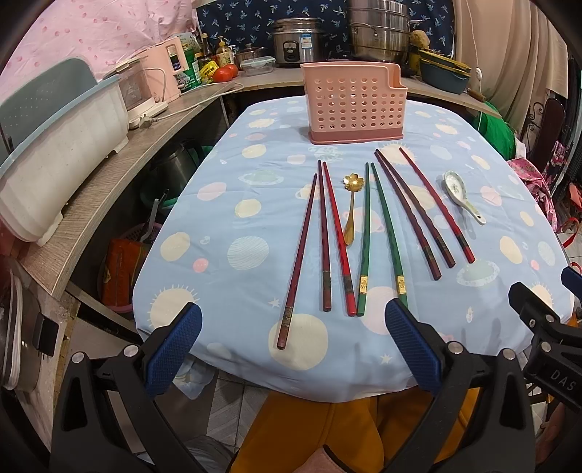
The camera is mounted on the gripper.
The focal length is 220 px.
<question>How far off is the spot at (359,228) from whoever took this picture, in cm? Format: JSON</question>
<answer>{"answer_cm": 25.0}</answer>
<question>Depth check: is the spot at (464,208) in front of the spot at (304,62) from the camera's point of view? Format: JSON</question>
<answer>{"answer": true}</answer>
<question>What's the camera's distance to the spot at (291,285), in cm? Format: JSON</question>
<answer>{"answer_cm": 21.5}</answer>
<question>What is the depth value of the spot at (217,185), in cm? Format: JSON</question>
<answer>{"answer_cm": 33.5}</answer>
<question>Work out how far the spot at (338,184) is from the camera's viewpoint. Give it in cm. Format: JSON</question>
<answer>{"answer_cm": 30.1}</answer>
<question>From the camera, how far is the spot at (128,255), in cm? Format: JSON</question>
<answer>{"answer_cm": 41.3}</answer>
